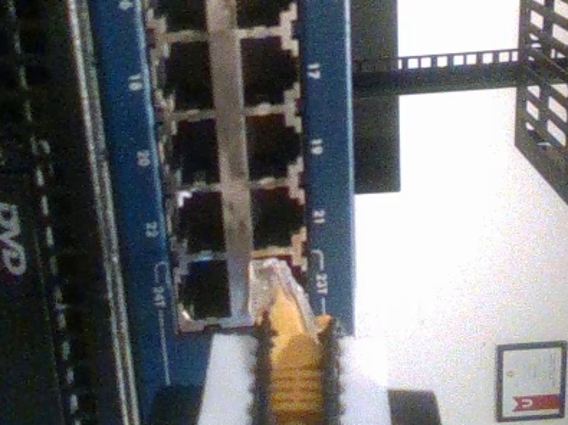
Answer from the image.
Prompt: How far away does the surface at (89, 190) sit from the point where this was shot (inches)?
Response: 6.0 inches

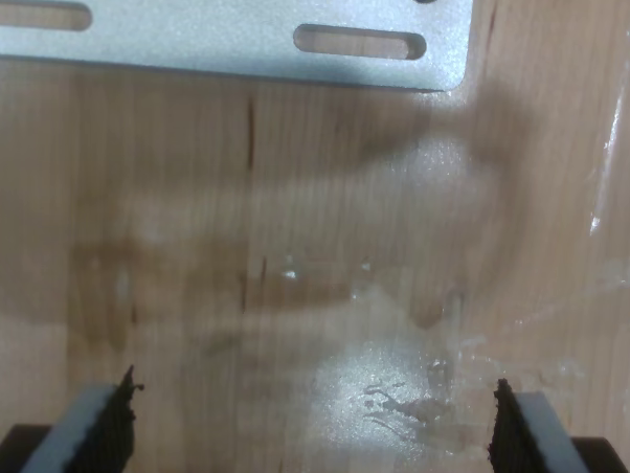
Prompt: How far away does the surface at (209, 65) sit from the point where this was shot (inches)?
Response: 5.6 inches

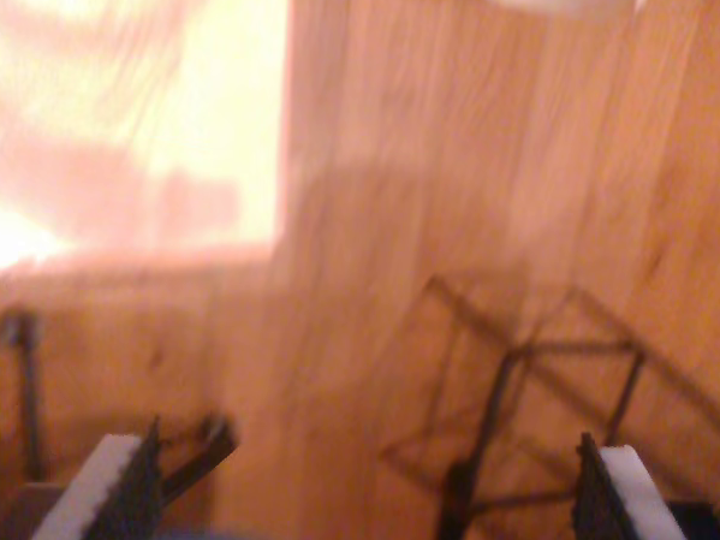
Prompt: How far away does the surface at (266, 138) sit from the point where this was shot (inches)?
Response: 11.1 inches

